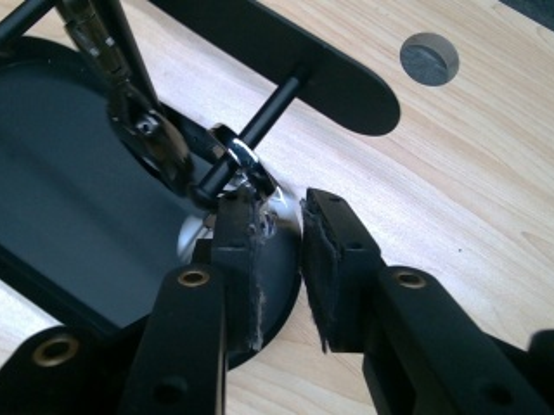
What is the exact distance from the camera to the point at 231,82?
0.296 meters

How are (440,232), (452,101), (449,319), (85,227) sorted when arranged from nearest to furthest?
1. (449,319)
2. (85,227)
3. (440,232)
4. (452,101)

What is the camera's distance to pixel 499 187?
0.995ft

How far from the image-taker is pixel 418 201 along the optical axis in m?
0.294

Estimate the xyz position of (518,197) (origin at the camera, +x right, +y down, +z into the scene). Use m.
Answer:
(0.185, -0.007, 0.304)

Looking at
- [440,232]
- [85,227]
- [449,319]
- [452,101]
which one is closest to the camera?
[449,319]

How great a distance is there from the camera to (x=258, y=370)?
0.256 metres

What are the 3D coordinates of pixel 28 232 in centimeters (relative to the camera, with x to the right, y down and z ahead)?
(-17.7, 1.8, 25.4)

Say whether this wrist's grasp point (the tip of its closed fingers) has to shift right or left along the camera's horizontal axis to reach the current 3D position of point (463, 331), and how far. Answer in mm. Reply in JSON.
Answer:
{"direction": "right", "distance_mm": 29}

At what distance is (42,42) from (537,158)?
0.396 metres

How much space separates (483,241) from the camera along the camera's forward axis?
0.293 m

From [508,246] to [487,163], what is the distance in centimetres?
6.6

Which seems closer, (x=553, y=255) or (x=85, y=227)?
(x=85, y=227)

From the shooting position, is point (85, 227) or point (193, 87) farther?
point (193, 87)

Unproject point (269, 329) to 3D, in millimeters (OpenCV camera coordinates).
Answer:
(-6, 84, 258)

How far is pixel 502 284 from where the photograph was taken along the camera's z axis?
28.8 cm

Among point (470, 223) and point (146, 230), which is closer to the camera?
point (146, 230)

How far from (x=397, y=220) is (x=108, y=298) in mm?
216

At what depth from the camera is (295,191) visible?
28.5 centimetres

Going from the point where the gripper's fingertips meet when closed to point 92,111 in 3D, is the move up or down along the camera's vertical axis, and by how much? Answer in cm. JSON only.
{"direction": "up", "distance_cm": 7.9}

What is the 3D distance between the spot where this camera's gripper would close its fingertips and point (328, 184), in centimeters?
18.2

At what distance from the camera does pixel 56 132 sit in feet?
0.884

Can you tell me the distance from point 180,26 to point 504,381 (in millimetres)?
318

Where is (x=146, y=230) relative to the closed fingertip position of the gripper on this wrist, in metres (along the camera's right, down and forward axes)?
(-0.094, 0.010, 0.151)

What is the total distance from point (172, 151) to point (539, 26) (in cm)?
34.6

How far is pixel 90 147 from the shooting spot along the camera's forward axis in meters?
0.270

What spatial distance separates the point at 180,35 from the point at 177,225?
0.510 feet
